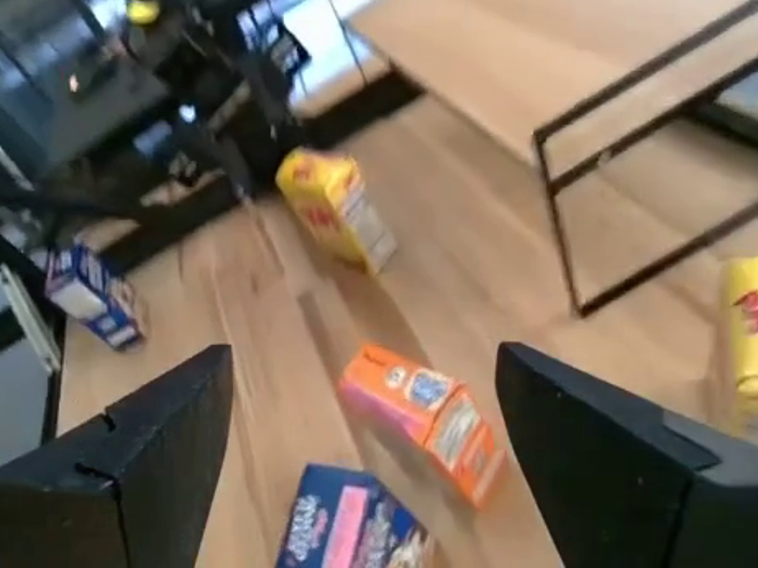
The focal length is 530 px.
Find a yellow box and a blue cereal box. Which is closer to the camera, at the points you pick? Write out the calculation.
Yellow box: pixel (319, 176), depth ≈ 47.3 cm
Blue cereal box: pixel (92, 294), depth ≈ 58.4 cm
Depths: 47.3 < 58.4
Answer: yellow box
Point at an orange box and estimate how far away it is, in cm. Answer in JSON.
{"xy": [417, 404], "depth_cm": 29.2}
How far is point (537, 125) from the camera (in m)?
0.358
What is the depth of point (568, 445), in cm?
7.9
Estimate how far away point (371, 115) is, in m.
0.730
